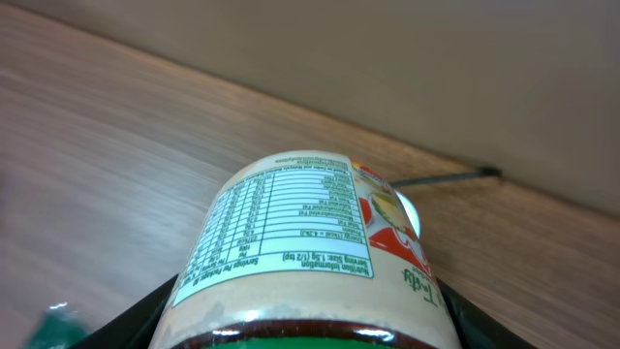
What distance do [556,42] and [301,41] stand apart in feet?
0.554

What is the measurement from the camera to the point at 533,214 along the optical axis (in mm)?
273

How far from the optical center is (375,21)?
210 millimetres

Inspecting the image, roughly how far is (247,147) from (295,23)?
12.8cm

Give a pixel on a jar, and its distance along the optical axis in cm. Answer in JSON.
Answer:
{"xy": [290, 241], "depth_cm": 6.7}

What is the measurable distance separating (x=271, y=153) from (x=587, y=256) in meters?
0.286

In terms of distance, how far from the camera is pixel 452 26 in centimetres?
18.8

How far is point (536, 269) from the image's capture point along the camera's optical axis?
0.832 ft

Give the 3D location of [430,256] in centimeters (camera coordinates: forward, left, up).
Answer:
(26.3, -10.4, -7.0)

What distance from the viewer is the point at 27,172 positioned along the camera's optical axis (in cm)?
31.9

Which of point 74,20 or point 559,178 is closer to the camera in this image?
point 559,178

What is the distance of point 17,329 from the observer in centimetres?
25.6

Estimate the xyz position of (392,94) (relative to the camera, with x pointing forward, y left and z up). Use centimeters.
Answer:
(26.2, -7.2, 6.6)

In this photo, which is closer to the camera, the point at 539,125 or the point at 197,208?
the point at 539,125

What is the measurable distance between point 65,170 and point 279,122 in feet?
0.735

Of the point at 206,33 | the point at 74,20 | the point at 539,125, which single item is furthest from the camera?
the point at 74,20

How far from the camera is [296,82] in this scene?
308 millimetres

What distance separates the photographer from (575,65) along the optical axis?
17.4 centimetres
